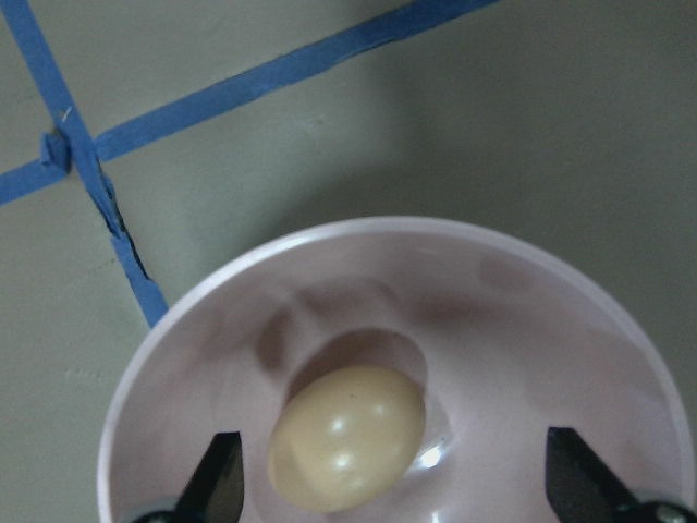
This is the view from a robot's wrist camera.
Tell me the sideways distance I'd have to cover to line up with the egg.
0.014 metres left
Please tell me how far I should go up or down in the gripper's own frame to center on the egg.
0.003 metres up
